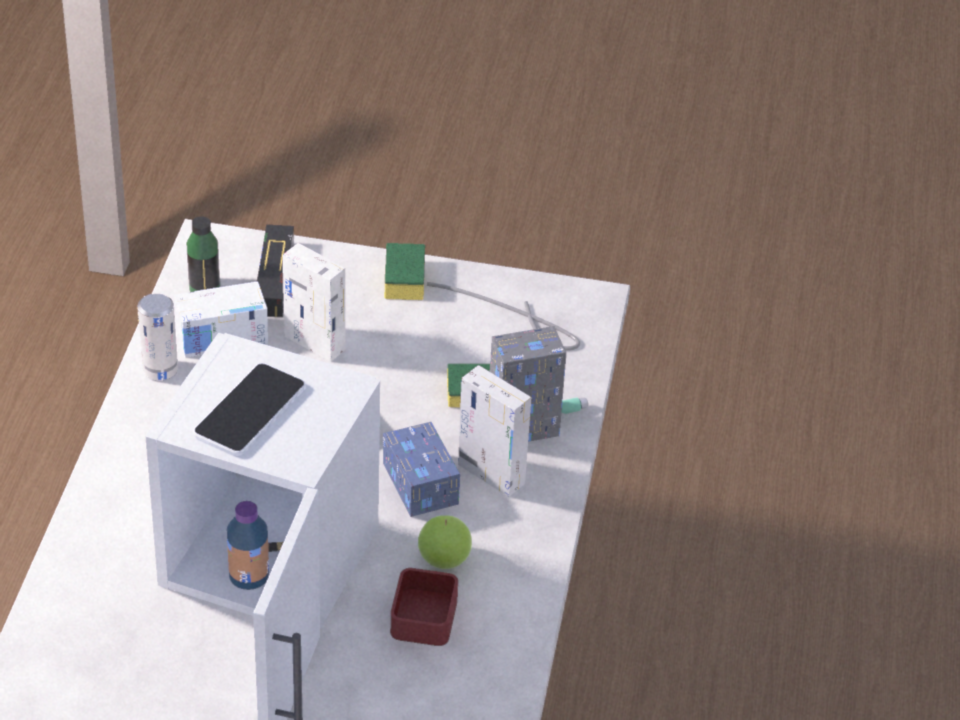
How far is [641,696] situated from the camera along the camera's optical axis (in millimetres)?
3973

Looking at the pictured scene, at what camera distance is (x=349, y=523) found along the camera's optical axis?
312.1 centimetres

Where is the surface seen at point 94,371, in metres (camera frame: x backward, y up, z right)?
(-4.520, -0.022, -0.752)

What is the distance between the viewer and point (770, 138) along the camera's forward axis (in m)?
5.163

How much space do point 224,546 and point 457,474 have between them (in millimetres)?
341

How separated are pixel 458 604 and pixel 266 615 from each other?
45.4 cm

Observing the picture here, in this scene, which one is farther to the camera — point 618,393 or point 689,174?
point 689,174

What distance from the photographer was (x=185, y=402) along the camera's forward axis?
119.25 inches

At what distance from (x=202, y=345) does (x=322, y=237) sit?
1.367 metres

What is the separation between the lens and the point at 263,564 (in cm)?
313.2

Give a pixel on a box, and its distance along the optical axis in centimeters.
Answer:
(421,469), 326.8 centimeters

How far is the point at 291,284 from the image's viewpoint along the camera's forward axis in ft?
11.390

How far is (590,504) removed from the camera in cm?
430.6

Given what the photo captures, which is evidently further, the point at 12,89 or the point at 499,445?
the point at 12,89

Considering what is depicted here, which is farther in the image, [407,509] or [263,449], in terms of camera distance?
[407,509]

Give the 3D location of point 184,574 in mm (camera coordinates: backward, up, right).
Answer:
(-3167, -293, -404)

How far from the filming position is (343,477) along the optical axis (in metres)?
3.035

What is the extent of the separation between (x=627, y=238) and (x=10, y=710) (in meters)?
2.211
